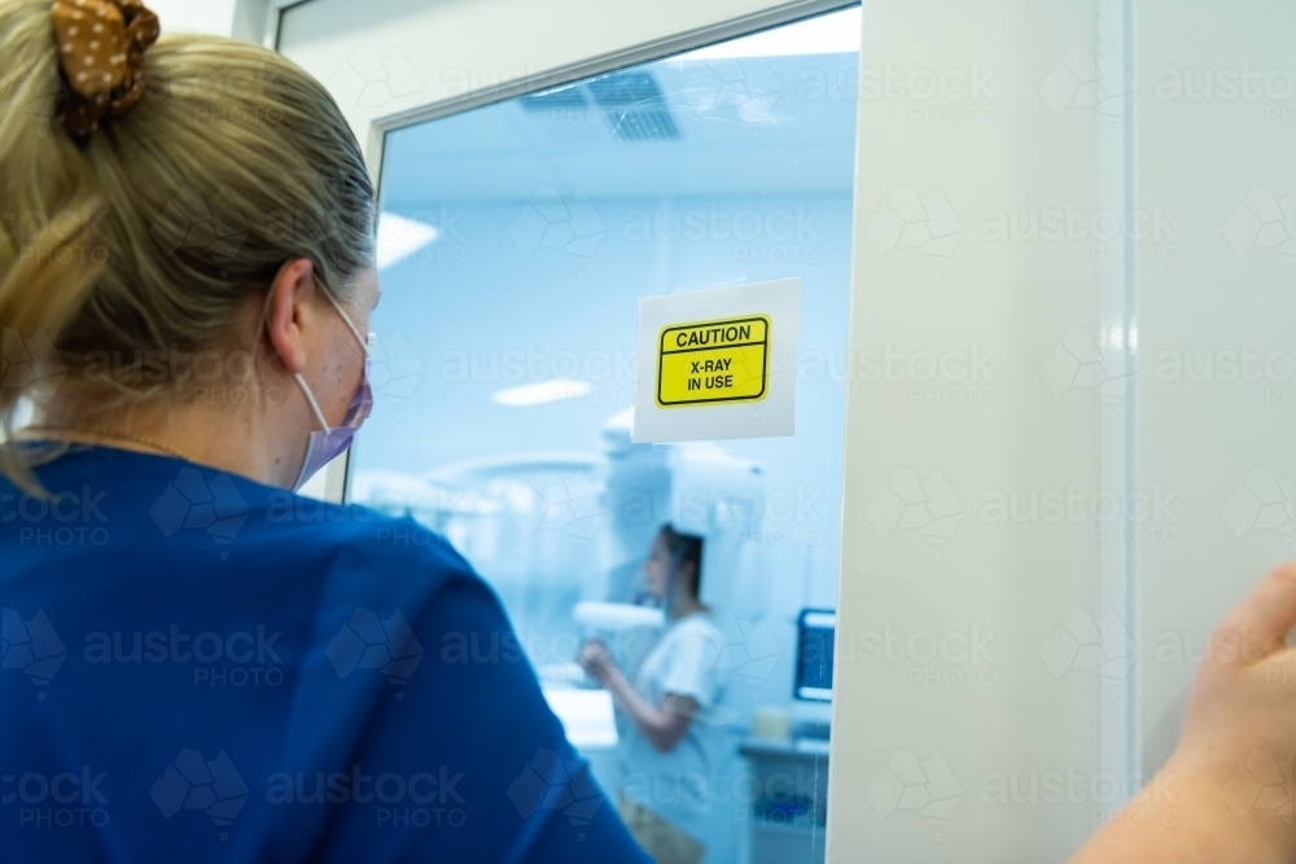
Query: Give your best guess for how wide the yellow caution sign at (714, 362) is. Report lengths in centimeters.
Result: Approximately 8.8 cm.
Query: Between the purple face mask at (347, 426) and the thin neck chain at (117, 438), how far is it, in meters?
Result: About 0.167 m apart.
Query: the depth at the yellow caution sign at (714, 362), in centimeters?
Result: Depth: 97.1 cm.
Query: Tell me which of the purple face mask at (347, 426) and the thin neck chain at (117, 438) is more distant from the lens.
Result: The purple face mask, it's more distant.
